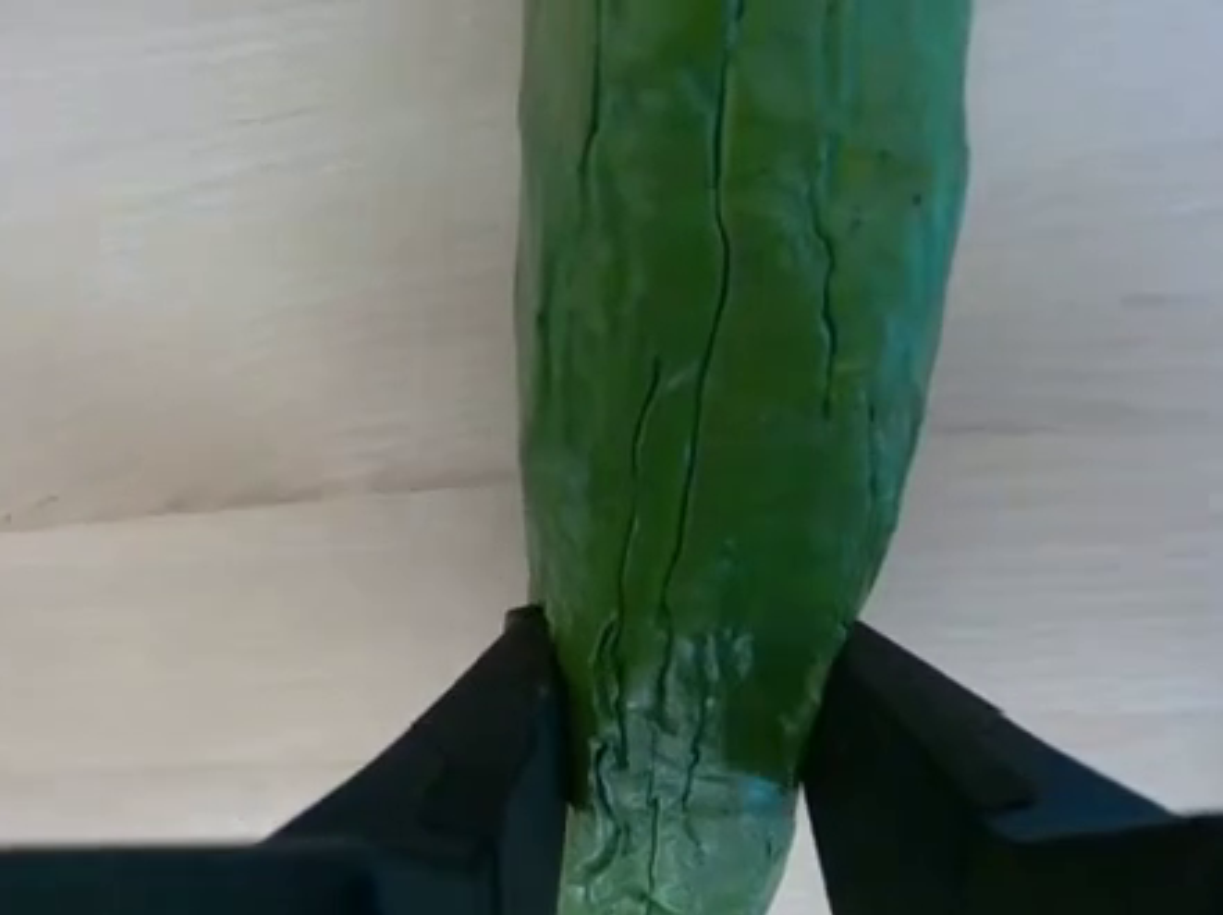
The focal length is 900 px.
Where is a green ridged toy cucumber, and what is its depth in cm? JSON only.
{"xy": [744, 123], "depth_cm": 6.5}
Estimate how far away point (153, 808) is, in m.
0.15
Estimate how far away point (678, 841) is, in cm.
9.3
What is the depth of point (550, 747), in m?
0.08
